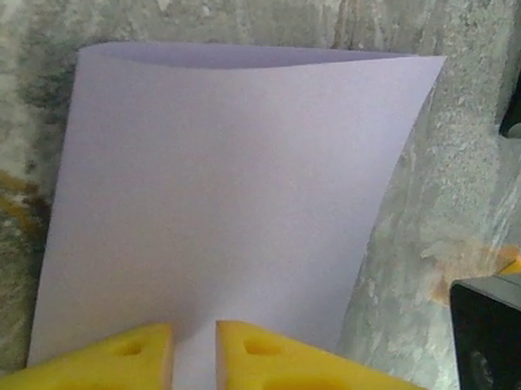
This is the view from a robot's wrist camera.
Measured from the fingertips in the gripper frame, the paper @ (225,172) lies 0.005 metres right, 0.032 metres up and 0.007 metres forward.
